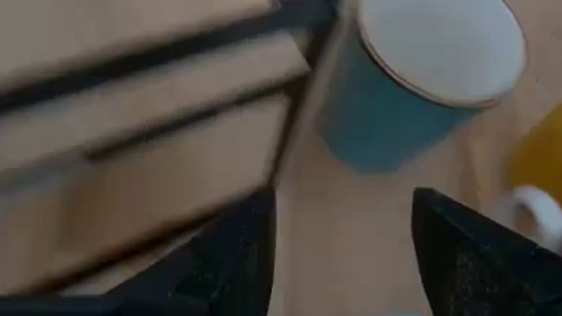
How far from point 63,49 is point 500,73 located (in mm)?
194

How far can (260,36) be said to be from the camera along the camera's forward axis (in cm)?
13.6

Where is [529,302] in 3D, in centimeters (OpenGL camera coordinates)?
(3.3, -1.9, -6.1)

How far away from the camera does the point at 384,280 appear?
11.53 inches

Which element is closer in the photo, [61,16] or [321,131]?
[61,16]

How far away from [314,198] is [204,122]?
0.156 metres

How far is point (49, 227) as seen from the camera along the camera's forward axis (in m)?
0.273

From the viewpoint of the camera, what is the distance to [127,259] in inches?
10.77

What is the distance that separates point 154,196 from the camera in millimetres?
290

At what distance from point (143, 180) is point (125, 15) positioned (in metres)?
0.149

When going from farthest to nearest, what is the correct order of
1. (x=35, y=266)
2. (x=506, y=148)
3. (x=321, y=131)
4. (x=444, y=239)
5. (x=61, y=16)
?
1. (x=506, y=148)
2. (x=321, y=131)
3. (x=35, y=266)
4. (x=61, y=16)
5. (x=444, y=239)

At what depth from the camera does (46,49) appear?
0.489 ft

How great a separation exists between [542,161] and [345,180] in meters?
0.132

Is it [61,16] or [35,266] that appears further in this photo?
[35,266]

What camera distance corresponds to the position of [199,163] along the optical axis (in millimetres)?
303

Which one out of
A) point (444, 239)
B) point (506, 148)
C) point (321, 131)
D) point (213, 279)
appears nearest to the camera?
point (213, 279)

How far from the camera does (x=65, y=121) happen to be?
0.472 feet

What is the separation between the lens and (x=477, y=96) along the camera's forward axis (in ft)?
0.713

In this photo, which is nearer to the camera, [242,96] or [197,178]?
[242,96]

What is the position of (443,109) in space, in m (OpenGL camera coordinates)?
(0.078, 0.023, -0.219)

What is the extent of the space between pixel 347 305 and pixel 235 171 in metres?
0.108

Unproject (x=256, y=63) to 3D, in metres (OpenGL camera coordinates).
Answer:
(-0.008, 0.033, -0.164)

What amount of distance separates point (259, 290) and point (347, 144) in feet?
0.721
